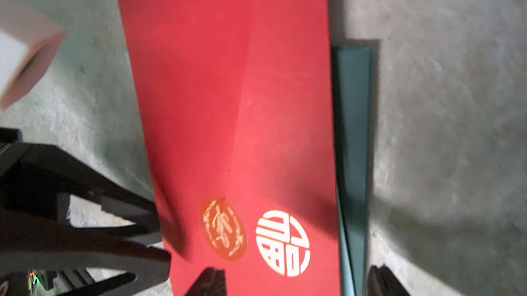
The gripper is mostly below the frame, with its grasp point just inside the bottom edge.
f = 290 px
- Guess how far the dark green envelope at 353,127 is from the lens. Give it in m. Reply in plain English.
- About 0.102 meters.
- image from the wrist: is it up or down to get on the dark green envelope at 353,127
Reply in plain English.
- Up, toward the dark green envelope at 353,127.
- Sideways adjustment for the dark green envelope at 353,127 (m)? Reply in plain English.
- 0.021 meters right.
